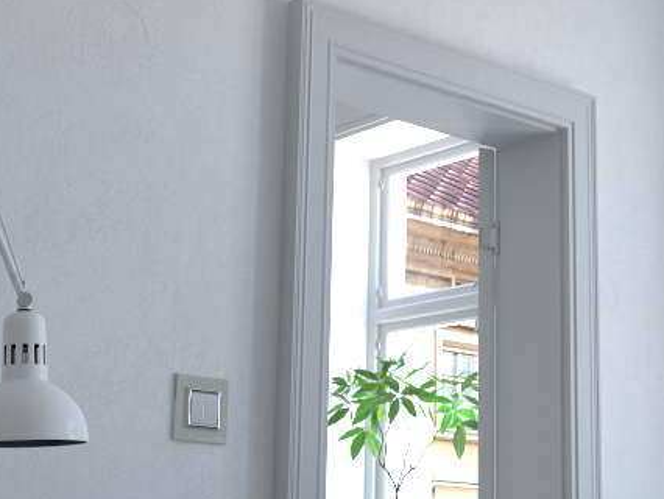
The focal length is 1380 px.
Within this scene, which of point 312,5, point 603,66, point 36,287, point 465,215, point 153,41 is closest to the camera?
point 36,287

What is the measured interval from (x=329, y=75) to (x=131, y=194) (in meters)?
0.56

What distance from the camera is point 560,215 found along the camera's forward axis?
343 cm

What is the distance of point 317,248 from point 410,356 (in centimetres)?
270

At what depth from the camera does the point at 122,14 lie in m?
2.72

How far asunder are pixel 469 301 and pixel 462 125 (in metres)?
1.88

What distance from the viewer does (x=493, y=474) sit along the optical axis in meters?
3.47

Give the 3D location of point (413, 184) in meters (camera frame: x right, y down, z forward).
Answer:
(0.34, -0.26, 5.68)

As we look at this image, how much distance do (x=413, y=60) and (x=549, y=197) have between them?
0.56m

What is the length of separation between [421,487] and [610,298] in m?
2.01

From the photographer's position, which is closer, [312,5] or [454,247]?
[312,5]

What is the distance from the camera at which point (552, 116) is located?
344cm

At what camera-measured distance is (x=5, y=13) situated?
2.55 meters

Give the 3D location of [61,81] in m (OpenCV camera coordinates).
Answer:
(-0.51, -0.32, 2.61)

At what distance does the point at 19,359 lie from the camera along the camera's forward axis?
2.17 meters

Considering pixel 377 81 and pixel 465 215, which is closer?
pixel 377 81

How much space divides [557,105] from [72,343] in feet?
4.87

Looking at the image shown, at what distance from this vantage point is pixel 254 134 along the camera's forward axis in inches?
114

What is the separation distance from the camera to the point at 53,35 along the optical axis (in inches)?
103

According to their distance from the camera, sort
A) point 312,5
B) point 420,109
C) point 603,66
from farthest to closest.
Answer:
point 603,66, point 420,109, point 312,5

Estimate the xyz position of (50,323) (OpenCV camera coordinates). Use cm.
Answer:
(-51, 14, 251)

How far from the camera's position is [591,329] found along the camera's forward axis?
11.2 feet

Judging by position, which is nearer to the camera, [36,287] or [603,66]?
[36,287]
